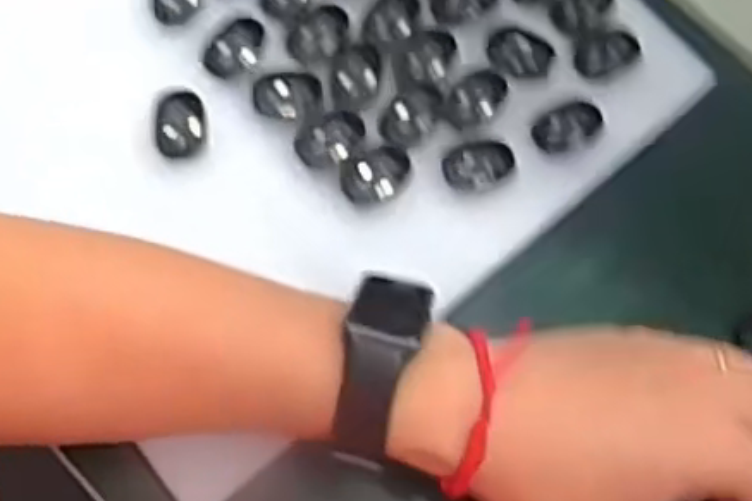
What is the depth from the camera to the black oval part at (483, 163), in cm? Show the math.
Edges: (441, 166), (515, 166)
Real size across the line of sight ≈ 2.8 cm
Size in pixels = 515 − 441 = 74 px
Focal length ≈ 1060 px
Distance = focal length × real size / size in pixels = 1060 × 2.8 / 74 = 40.1 cm
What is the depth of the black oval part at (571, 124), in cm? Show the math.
Edges: (530, 128), (604, 128)
Real size across the line of sight ≈ 2.8 cm
Size in pixels = 604 − 530 = 74 px
Distance = focal length × real size / size in pixels = 1060 × 2.8 / 74 = 40.1 cm
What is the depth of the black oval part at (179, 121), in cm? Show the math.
Edges: (179, 89), (179, 162)
Real size across the line of sight ≈ 2.8 cm
Size in pixels = 162 − 89 = 73 px
Distance = focal length × real size / size in pixels = 1060 × 2.8 / 73 = 40.7 cm
